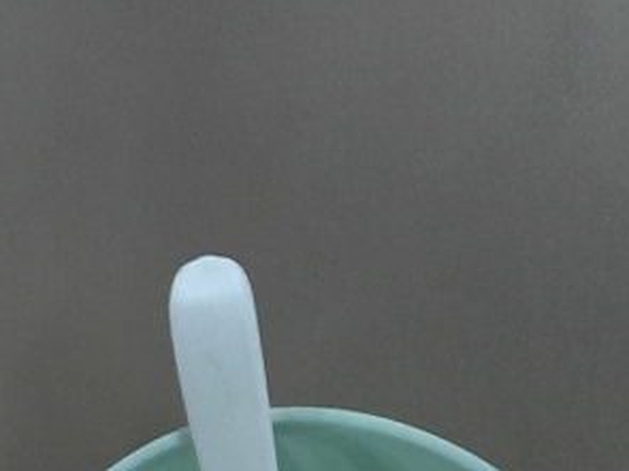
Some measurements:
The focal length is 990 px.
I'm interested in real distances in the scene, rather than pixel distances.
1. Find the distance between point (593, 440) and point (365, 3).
0.126 meters.
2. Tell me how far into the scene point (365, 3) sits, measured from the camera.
0.271 meters.
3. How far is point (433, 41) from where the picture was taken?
0.267 meters.
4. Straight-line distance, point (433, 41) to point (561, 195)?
0.052 meters.
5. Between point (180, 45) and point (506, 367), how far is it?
0.122 meters.
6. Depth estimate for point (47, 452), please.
0.253 meters.
